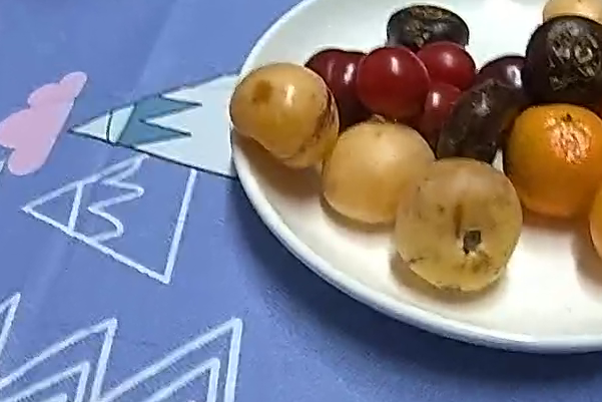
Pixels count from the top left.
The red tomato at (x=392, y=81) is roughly 1.1 inches across.
